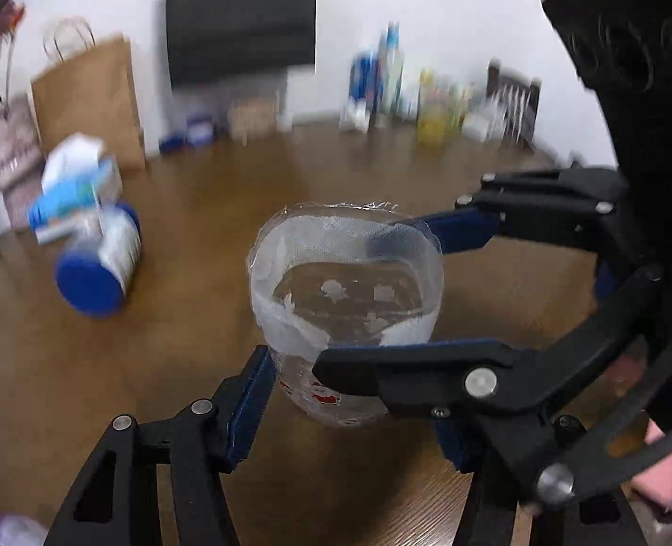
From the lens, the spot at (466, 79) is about 774 millimeters away.
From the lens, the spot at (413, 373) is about 64 millimeters away.
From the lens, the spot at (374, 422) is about 145 millimeters away.
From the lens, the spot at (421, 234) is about 113 millimeters away.
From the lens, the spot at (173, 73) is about 325 millimeters away.
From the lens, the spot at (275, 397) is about 155 millimeters away.
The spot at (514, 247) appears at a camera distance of 276 millimeters.
